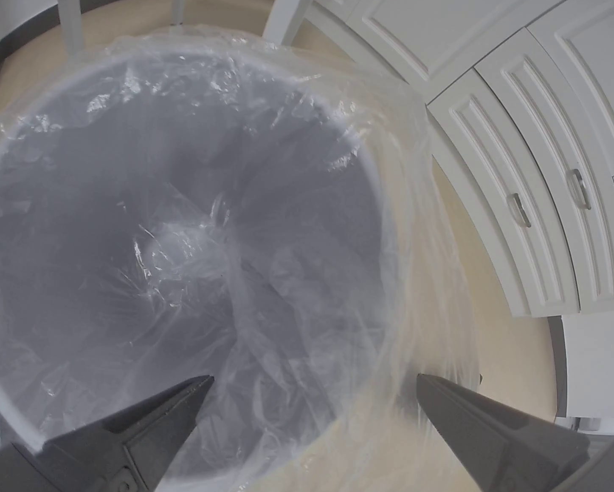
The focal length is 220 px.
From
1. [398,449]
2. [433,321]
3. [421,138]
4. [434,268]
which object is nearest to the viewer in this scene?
[398,449]

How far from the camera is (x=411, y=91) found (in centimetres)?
56.1

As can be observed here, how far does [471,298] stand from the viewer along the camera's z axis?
1.696 feet

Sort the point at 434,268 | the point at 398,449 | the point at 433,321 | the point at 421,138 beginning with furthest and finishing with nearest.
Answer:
the point at 421,138
the point at 434,268
the point at 433,321
the point at 398,449

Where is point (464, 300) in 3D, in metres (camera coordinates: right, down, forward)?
(0.423, 0.137, 0.500)

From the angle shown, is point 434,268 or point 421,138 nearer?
point 434,268

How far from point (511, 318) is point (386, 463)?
0.717 m

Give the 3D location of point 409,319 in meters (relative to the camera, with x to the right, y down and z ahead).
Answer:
(0.207, 0.145, 0.403)

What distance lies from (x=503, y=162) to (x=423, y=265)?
386mm

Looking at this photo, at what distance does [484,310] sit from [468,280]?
0.123 metres

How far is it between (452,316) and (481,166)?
43.3 cm

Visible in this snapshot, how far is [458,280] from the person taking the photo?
1.669 feet

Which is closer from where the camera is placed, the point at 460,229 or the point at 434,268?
the point at 434,268

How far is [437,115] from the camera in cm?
54.4

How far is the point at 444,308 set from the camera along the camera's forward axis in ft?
1.505

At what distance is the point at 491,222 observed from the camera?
0.568 metres

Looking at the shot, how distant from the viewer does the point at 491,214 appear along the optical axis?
55.9 cm

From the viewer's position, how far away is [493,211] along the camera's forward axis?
543 millimetres

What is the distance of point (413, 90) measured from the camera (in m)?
0.554

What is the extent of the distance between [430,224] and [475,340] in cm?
35.4

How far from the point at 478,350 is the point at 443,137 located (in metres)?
0.633

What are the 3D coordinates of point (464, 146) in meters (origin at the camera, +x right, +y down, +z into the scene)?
(0.449, -0.297, 0.530)

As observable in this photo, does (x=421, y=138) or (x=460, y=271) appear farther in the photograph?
(x=421, y=138)
